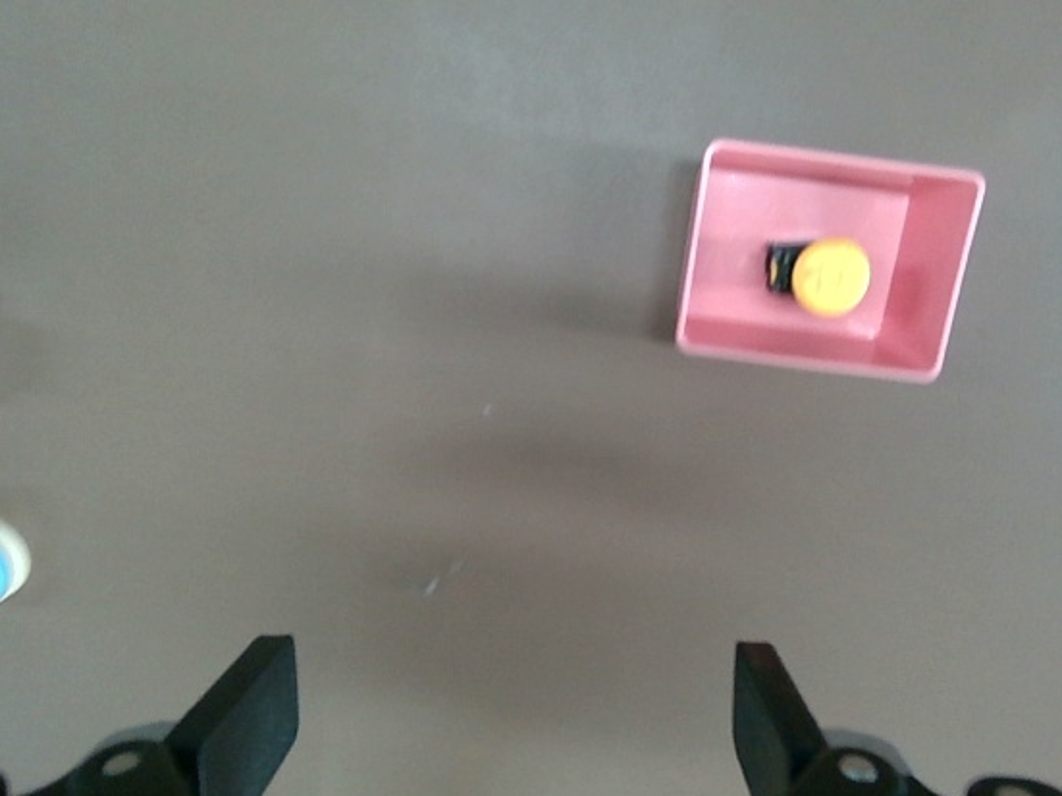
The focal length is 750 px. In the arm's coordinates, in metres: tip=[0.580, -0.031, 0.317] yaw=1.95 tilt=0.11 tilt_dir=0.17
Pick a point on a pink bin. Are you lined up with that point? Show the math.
Pink bin: pixel (910, 212)
Where the gripper would land: (560, 369)
Error right in the picture ≈ 0.210 m
Error up in the picture ≈ 0.095 m
Picture right, in the arm's axes = (cos(yaw), sin(yaw)) = (cos(1.95), sin(1.95)) = (-0.370, 0.929)
Picture up, in the arm's axes = (-sin(yaw), cos(yaw)) = (-0.929, -0.370)
Move = error right · picture right + error up · picture up = 0.210 · (-0.370, 0.929) + 0.095 · (-0.929, -0.370) = (-0.166, 0.160) m
Goal = tip + move = (0.580, -0.031) + (-0.166, 0.160) = (0.414, 0.129) m
Distance to move = √((-0.166)² + 0.160²) = 0.231 m
Lined up (within 0.02 m)? 0.231 ≥ 0.02, so no
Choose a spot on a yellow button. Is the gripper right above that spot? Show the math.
Yellow button: pixel (833, 268)
Where the gripper would land: (560, 369)
Error right in the picture ≈ 0.141 m
Error up in the picture ≈ 0.068 m
Picture right, in the arm's axes = (cos(yaw), sin(yaw)) = (cos(1.95), sin(1.95)) = (-0.370, 0.929)
Picture up, in the arm's axes = (-sin(yaw), cos(yaw)) = (-0.929, -0.370)
Move = error right · picture right + error up · picture up = 0.141 · (-0.370, 0.929) + 0.068 · (-0.929, -0.370) = (-0.115, 0.106) m
Goal = tip + move = (0.580, -0.031) + (-0.115, 0.106) = (0.465, 0.075) m
Distance to move = √((-0.115)² + 0.106²) = 0.156 m
Lined up (within 0.02 m)? 0.156 ≥ 0.02, so no
